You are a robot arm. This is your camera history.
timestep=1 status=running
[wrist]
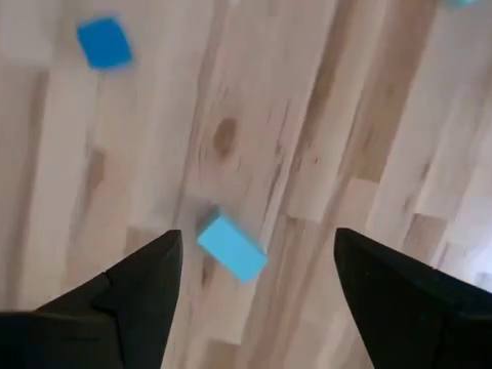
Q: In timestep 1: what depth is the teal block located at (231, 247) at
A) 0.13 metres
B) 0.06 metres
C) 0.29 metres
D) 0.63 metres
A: C) 0.29 metres
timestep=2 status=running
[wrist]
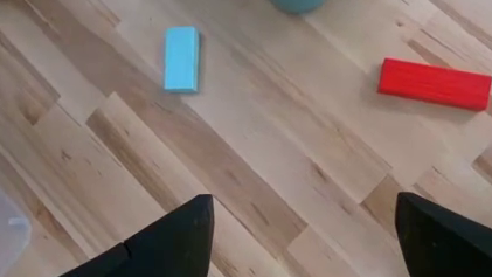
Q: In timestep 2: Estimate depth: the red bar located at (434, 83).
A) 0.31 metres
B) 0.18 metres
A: A) 0.31 metres
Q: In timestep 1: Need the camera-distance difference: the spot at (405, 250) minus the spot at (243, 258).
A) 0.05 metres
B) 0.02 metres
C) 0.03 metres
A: A) 0.05 metres
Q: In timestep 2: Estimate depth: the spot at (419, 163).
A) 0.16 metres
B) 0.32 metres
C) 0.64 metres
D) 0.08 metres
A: B) 0.32 metres
